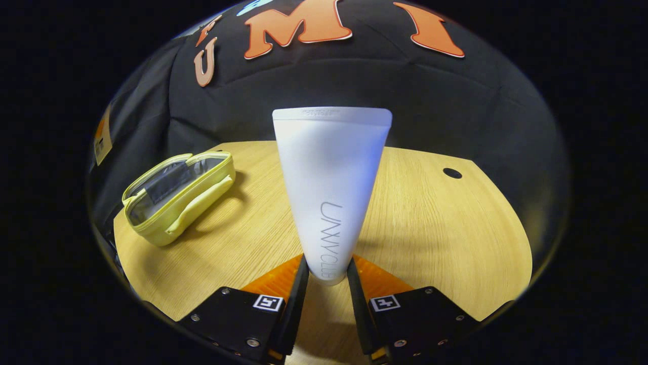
The distance from the camera to the surface at (x=429, y=107) comes out to 0.32 meters.
The scene depth at the surface at (x=443, y=158) is 0.39 meters.
Seen from the camera, the surface at (x=193, y=240) lies at a depth of 0.19 meters.
distance from the surface at (x=429, y=107) to the surface at (x=235, y=138) is roughly 0.76 meters
